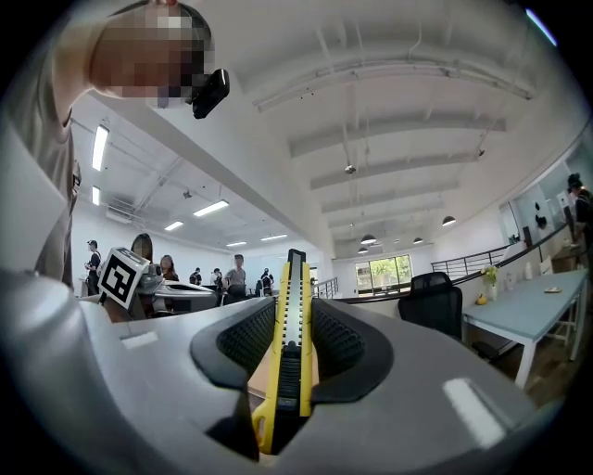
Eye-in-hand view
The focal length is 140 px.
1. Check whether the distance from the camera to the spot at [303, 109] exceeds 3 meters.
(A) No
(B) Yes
A
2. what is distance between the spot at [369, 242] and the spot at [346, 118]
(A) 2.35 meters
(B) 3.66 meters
B
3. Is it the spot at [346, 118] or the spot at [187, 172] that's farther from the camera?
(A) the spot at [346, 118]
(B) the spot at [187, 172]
B
